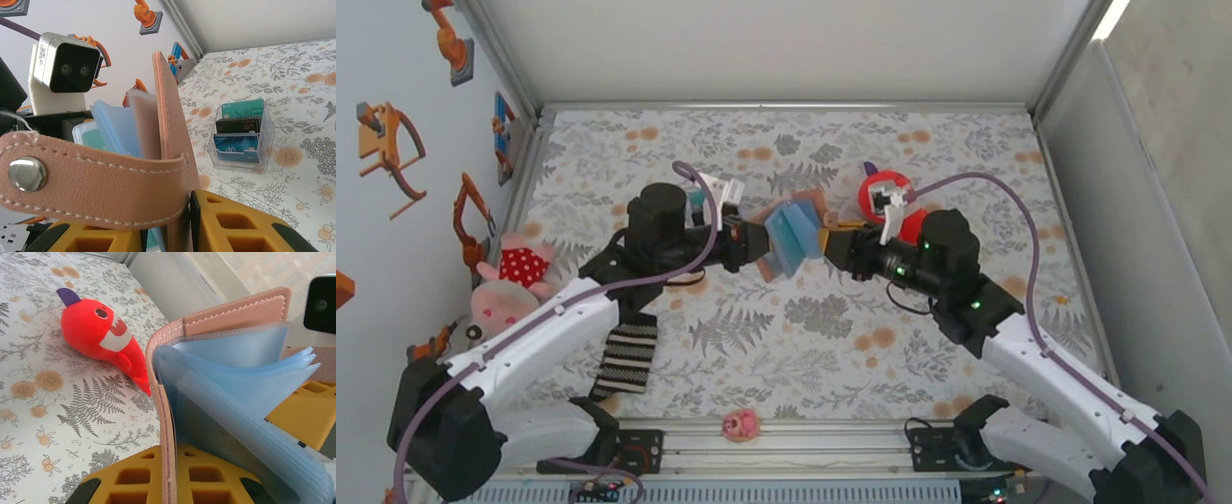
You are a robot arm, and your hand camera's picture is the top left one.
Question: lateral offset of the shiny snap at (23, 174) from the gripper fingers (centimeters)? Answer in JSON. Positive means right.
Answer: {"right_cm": -3.7}

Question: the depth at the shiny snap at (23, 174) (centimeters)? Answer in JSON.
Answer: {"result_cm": 5.2}

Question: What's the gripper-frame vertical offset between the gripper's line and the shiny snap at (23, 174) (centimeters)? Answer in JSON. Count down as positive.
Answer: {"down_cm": -3.8}

